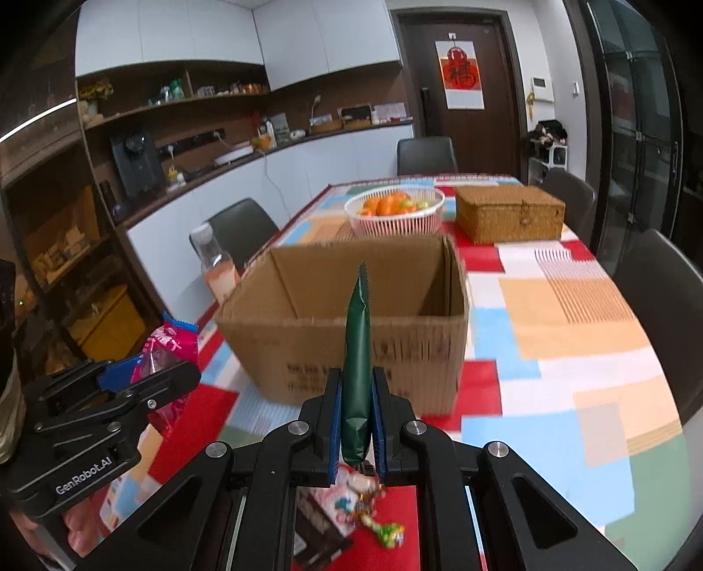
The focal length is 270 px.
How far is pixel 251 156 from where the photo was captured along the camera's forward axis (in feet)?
4.493

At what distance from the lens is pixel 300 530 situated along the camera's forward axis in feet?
0.610

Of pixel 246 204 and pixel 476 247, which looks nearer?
pixel 476 247

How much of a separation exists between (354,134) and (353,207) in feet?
4.714

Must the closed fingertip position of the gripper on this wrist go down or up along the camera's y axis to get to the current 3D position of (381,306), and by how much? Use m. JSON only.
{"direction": "up", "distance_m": 0.031}

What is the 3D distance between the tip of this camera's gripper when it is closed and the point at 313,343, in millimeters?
103

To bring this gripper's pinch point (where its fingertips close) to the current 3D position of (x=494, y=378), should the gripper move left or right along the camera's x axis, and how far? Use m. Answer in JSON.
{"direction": "right", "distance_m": 0.171}

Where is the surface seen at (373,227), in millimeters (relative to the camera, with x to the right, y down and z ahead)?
(41, -169, 591)

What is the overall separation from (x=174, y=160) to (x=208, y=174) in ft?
1.493

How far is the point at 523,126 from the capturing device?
1.563 m

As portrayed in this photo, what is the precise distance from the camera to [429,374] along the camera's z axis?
0.223 meters

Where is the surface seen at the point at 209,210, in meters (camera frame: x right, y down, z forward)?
(-0.695, -0.440, 1.102)

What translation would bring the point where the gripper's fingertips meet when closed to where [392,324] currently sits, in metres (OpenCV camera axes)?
(0.025, -0.021, 0.064)

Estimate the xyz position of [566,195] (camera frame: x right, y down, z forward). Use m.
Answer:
(0.665, -0.339, 0.611)

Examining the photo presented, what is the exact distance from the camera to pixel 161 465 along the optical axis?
259 mm

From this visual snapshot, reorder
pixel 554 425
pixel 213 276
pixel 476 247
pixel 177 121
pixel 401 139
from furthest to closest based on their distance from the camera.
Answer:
pixel 401 139 → pixel 177 121 → pixel 476 247 → pixel 213 276 → pixel 554 425

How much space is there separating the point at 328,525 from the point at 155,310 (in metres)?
1.171

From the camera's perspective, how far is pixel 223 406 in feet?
1.112

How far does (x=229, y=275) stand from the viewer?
0.445m

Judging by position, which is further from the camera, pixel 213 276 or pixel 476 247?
pixel 476 247

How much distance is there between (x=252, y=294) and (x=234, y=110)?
7.222 ft

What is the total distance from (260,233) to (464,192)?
0.779 m

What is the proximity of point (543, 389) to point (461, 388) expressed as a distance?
4.34 inches

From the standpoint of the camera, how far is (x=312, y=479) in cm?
6.5

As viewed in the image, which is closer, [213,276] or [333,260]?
[333,260]

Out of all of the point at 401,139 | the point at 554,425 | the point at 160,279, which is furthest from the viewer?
the point at 401,139

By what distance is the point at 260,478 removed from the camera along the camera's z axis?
0.181 feet
